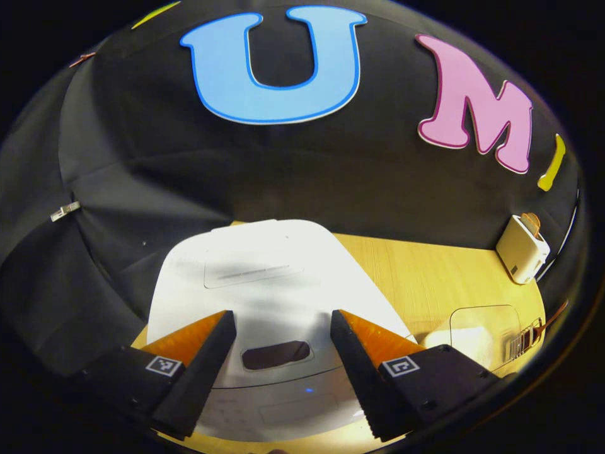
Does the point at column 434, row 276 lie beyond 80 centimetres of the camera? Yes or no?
no

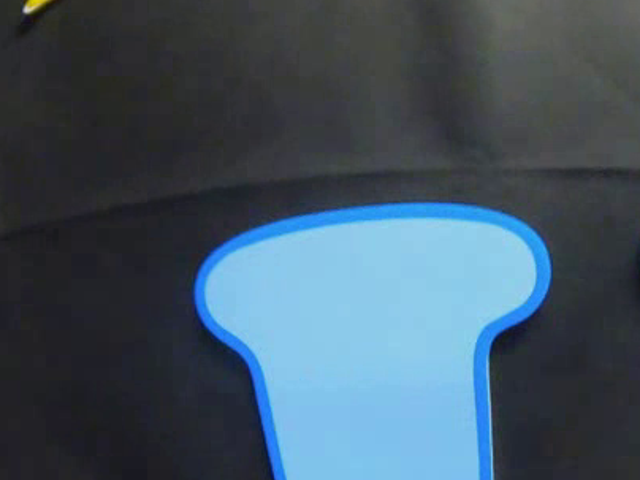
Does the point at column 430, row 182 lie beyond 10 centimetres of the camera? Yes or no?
yes

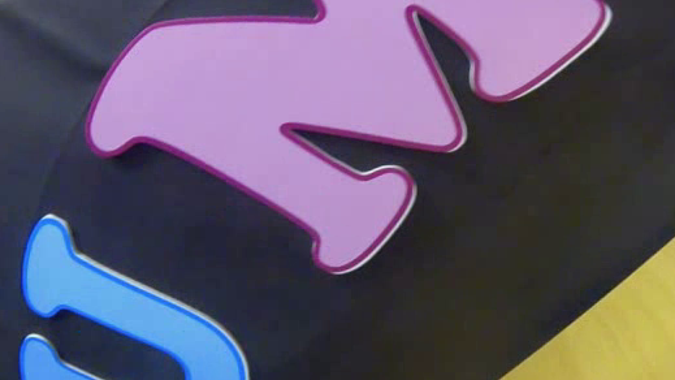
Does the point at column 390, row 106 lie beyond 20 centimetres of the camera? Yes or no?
yes

